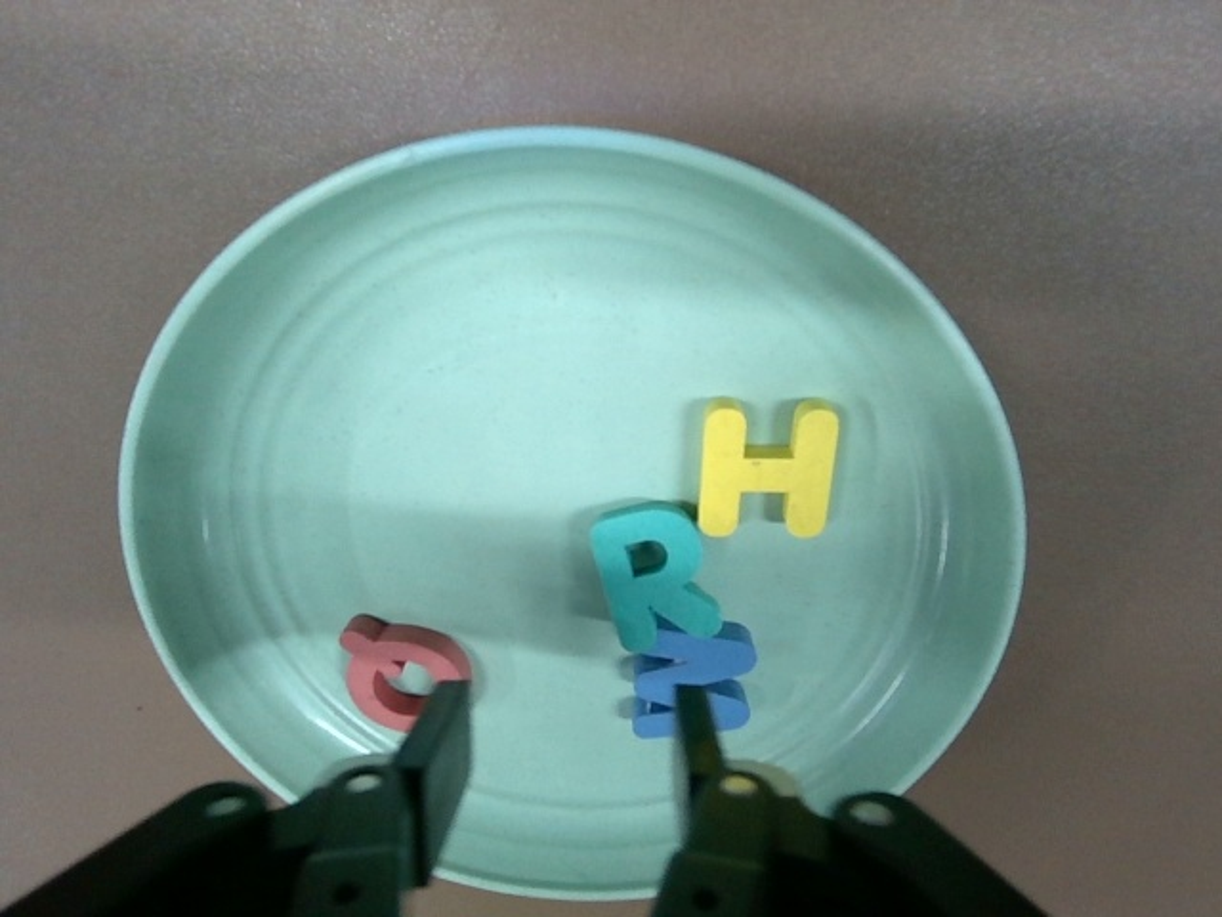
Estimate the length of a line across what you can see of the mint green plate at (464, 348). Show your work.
Real size ≈ 19.1 cm
Opposite edges: (168, 668), (963, 338)
Size in pixels = √((963 − 168)² + (668 − 338)²) = 861 px
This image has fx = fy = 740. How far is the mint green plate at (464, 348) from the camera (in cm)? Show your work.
Distance from the camera = focal length × real size / size in pixels = 740 × 19.1 / 861 = 16.4 cm
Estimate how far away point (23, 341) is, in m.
0.174
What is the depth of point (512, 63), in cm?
14.5
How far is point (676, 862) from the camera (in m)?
0.091
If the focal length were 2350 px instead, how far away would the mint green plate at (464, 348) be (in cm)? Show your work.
Distance from the camera = focal length × real size / size in pixels = 2350 × 19.1 / 861 = 52.1 cm
